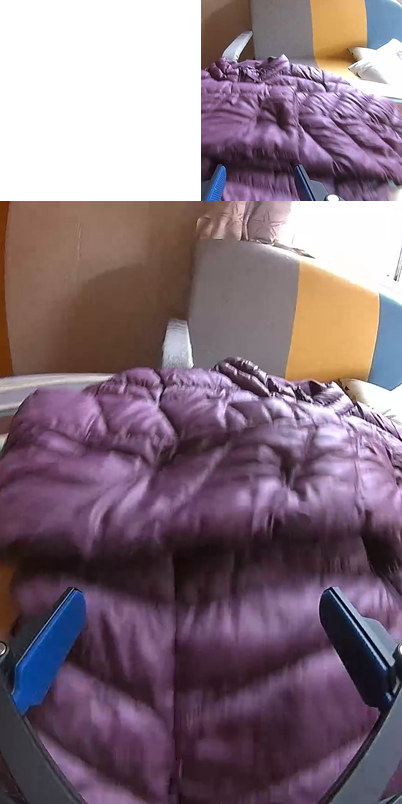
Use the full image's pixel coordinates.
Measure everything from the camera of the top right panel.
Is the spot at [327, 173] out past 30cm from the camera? no
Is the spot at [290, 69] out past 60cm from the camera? no
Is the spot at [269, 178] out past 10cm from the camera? yes
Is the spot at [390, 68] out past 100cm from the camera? no
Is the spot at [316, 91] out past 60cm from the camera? no
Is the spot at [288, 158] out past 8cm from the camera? yes
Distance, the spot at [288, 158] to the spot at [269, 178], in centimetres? around 3cm
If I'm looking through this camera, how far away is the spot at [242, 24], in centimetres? around 119cm
